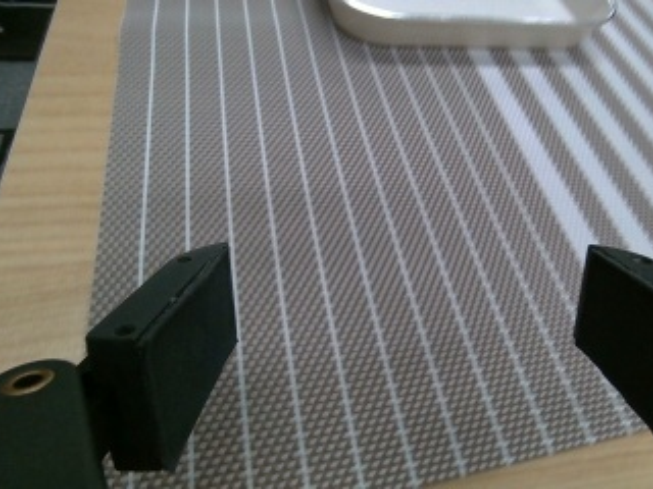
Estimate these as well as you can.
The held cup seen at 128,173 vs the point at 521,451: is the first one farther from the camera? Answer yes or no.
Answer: can't see any held cup
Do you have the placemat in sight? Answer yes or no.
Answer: yes
